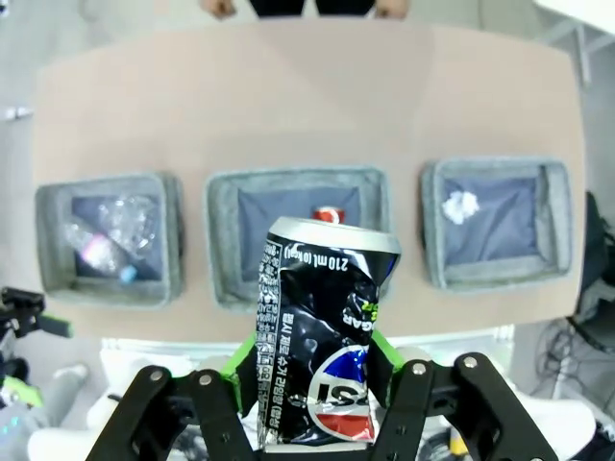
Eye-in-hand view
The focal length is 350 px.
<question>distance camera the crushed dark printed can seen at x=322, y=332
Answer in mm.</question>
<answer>109</answer>
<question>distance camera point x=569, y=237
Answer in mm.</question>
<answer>521</answer>
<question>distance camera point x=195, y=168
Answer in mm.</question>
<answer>592</answer>
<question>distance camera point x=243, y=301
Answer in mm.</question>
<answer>591</answer>
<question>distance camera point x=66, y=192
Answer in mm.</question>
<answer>583</answer>
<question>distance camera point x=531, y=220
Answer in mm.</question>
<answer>594</answer>
